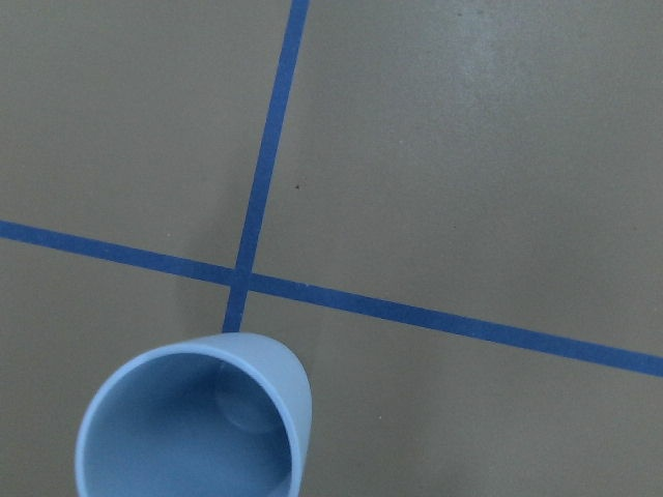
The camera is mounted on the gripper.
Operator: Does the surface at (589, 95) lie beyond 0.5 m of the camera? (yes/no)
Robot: no
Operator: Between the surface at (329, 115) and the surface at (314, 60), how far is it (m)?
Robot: A string stretched from the surface at (314, 60) to the surface at (329, 115) would measure 0.033 m.
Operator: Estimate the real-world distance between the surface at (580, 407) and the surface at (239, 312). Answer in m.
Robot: The direct distance between the surface at (580, 407) and the surface at (239, 312) works out to 0.191 m.
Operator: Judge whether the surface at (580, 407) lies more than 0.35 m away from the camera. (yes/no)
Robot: no
